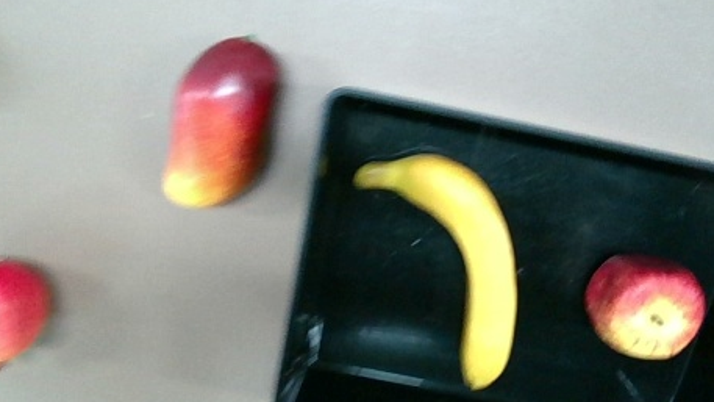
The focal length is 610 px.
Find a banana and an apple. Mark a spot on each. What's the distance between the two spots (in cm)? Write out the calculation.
Banana: pixel (436, 185), depth ≈ 40.2 cm
Apple: pixel (644, 302), depth ≈ 39.4 cm
Offset in the image plane ≈ 15.6 cm
Depth offset = 40.2 - 39.4 = 0.8 cm
Distance = sqrt(offset in the image plane^2 + depth offset^2) = sqrt(15.6^2 + 0.8^2) = 15.6 cm
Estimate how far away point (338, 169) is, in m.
0.441
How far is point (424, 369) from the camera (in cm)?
48.9
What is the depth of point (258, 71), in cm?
38.2
